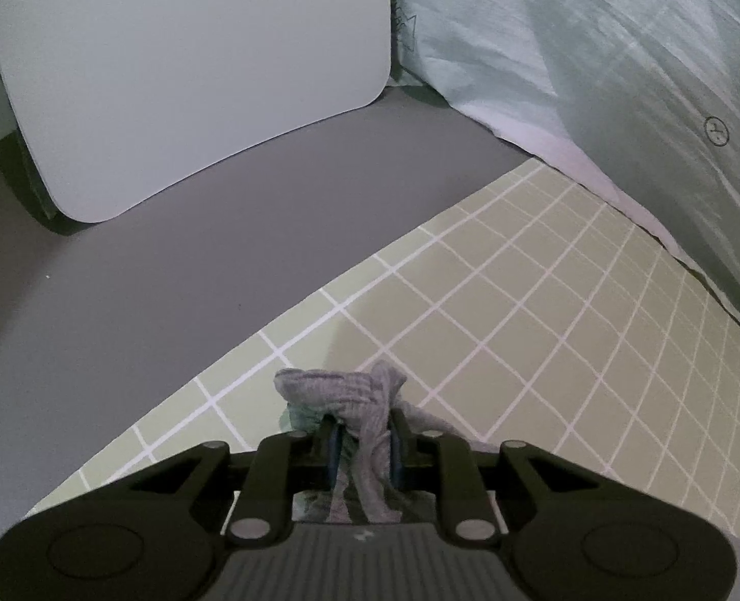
Find the green checked sheet and give the pixel.

(x=516, y=289)

